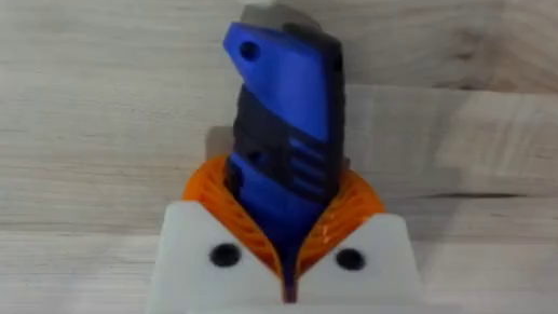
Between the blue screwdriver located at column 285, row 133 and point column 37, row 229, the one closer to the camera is the blue screwdriver located at column 285, row 133.
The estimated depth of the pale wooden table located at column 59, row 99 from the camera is 7.2 inches.
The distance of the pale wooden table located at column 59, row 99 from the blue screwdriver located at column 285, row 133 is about 4.2 inches.
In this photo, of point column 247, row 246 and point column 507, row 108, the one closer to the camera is point column 247, row 246.
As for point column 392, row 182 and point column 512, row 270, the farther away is point column 512, row 270.
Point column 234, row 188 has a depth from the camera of 6.9 inches.
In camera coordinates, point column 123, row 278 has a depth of 9.1 inches.
